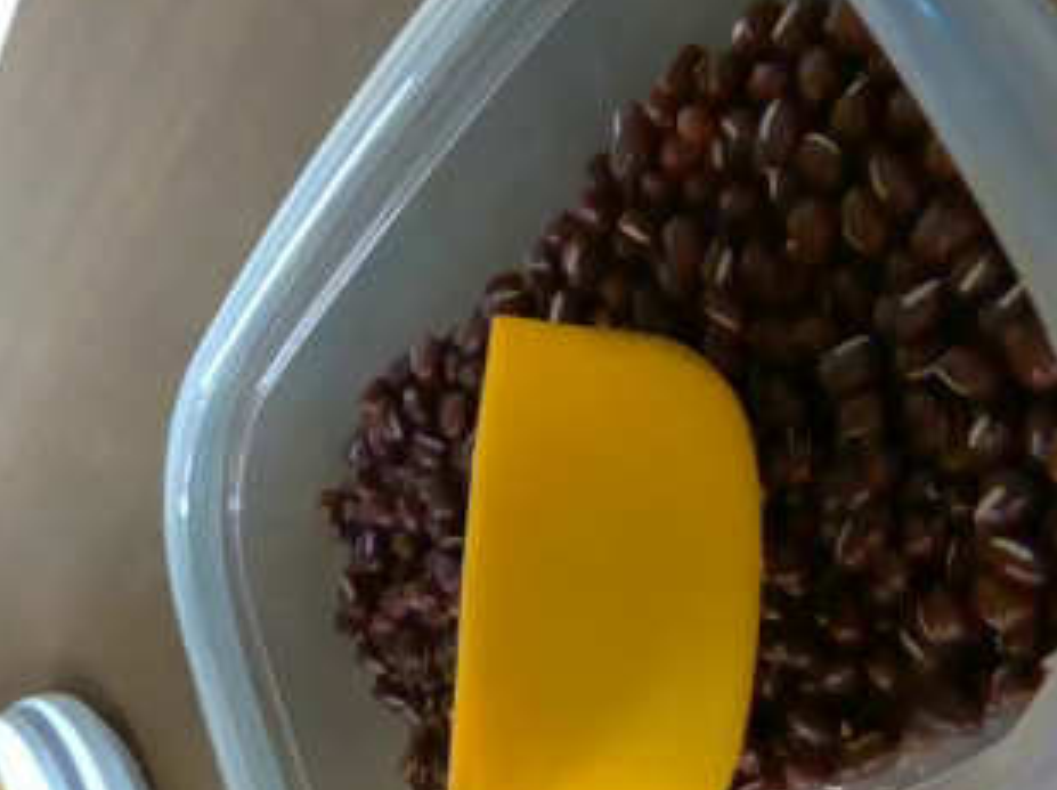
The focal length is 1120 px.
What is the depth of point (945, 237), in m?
0.120
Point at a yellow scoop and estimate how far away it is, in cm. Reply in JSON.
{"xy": [610, 542], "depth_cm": 11.8}
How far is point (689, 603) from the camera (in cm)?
11.9
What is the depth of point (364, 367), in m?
0.193
